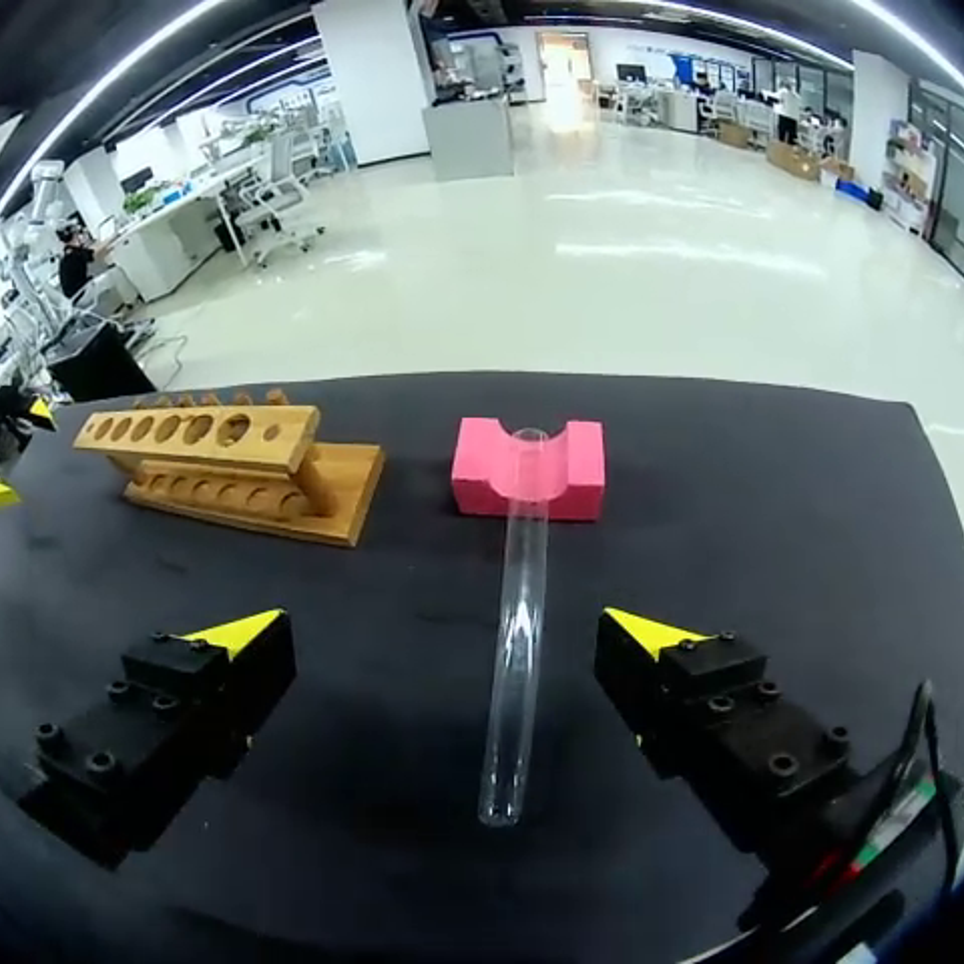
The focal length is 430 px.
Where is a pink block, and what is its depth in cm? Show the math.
Location: (573, 466)
Endpoints: (452, 466), (603, 472)
Apparent span = sqrt((603 - 452)^2 + (472 - 466)^2) = 151 px
Real span: about 7.7 cm
Distance = focal length * real span / apparent span = 430 * 7.7 / 151 = 21.9 cm
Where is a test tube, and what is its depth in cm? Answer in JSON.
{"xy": [515, 681], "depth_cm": 18.5}
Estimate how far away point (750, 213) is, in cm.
230.2
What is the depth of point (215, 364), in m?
1.91
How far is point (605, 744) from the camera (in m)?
0.16
